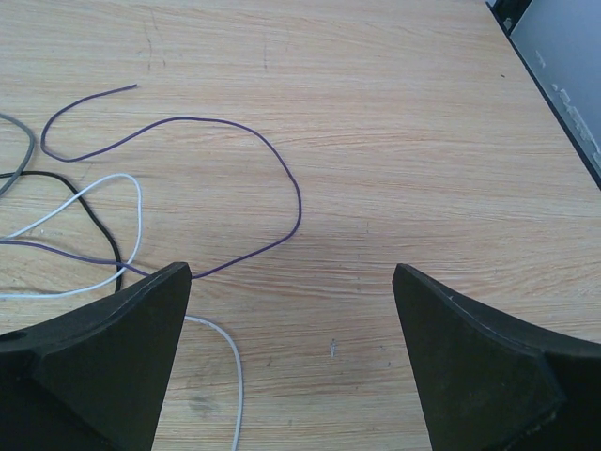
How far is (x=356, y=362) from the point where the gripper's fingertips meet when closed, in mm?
86

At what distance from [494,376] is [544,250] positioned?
22.4 cm

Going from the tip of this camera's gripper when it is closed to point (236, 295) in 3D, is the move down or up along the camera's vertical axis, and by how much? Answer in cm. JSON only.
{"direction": "down", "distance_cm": 2.2}

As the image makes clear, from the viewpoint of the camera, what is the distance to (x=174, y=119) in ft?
0.94

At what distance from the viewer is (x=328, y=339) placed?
20.8cm

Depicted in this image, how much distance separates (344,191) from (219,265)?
0.338 ft

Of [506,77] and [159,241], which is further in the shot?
[506,77]

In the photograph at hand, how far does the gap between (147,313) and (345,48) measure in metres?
0.34

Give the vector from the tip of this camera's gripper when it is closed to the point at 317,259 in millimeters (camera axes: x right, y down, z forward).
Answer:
(15, 2, 85)

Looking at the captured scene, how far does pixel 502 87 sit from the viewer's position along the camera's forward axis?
35.5 cm

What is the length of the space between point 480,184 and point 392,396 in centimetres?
17.6

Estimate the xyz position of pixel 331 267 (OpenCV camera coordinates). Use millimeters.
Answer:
(18, 25, 232)

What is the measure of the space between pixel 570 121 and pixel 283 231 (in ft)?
1.18

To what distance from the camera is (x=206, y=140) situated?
0.28m

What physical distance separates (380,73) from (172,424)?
0.32 metres

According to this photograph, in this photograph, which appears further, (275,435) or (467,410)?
(275,435)

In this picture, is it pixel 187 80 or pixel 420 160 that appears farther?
pixel 187 80

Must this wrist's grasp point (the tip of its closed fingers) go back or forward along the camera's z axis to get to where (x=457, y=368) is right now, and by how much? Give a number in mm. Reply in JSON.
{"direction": "back", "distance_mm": 56}

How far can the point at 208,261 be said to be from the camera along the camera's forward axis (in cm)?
22.6

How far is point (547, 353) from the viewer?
0.207 feet

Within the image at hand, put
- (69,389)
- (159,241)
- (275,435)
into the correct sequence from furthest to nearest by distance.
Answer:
(159,241)
(275,435)
(69,389)

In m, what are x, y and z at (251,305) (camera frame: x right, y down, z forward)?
(-0.030, 0.045, 0.214)

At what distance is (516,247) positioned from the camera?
255mm

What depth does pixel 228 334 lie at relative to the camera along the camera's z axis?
20.4cm

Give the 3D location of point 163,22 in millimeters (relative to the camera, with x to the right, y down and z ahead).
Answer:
(-133, -198, 351)

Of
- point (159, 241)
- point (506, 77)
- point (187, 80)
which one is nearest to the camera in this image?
point (159, 241)

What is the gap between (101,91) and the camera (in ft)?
0.96
